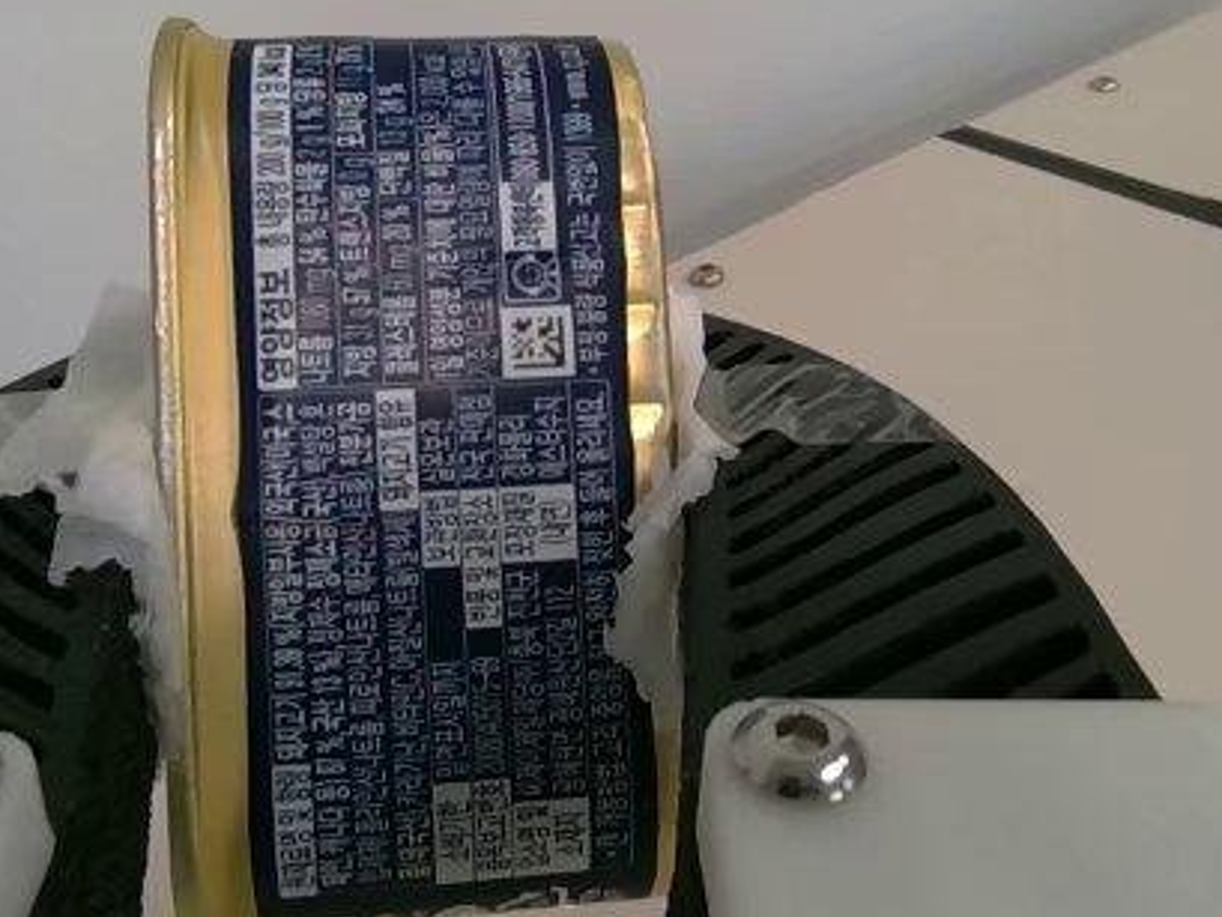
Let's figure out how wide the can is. ~42 millimeters
